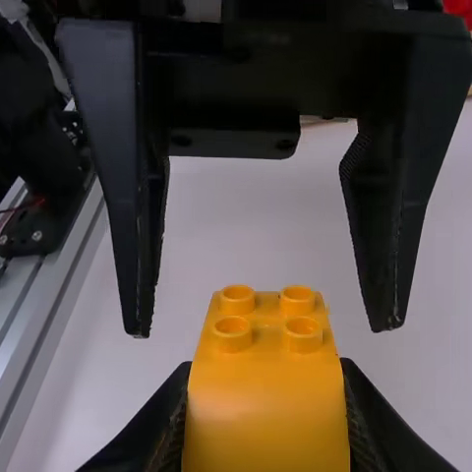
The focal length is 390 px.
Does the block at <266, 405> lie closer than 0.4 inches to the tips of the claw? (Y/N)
N
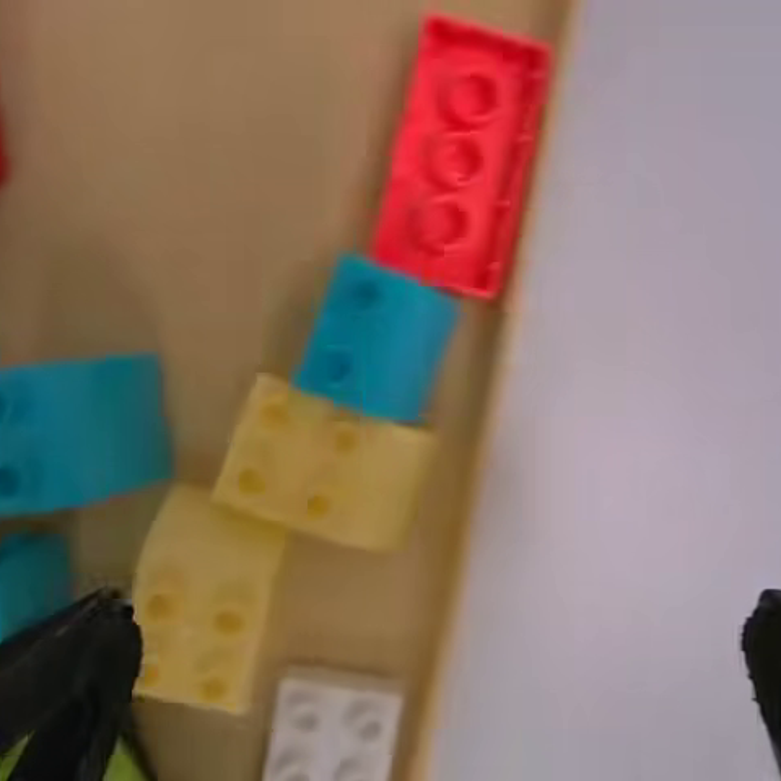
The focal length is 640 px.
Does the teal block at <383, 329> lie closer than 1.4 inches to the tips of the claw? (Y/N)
N
